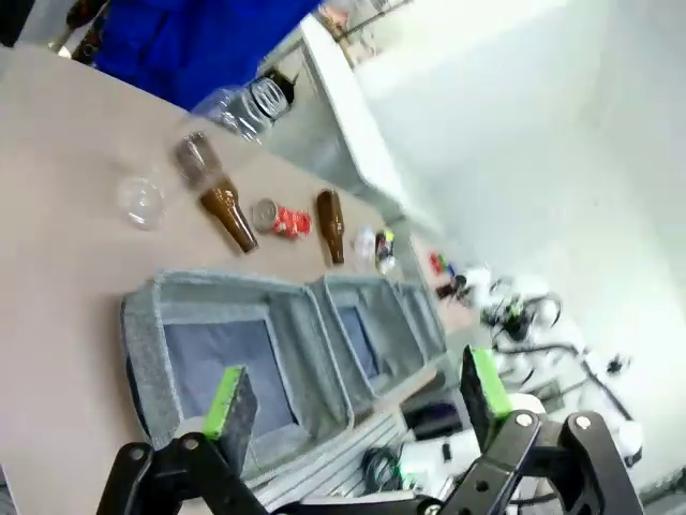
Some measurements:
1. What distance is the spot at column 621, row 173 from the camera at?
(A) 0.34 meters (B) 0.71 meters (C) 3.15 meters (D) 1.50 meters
C
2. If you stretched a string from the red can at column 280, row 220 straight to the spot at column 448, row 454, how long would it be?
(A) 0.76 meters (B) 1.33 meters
A
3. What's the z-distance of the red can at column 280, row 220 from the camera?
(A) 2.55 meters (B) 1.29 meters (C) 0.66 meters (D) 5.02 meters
C
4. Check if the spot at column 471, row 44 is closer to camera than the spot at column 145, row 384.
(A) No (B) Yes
A
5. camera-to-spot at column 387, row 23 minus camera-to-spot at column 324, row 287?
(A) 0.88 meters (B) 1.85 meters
B
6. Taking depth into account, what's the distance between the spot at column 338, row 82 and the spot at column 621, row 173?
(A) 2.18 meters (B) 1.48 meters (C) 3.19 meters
C
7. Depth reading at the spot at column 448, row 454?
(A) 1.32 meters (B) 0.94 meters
B
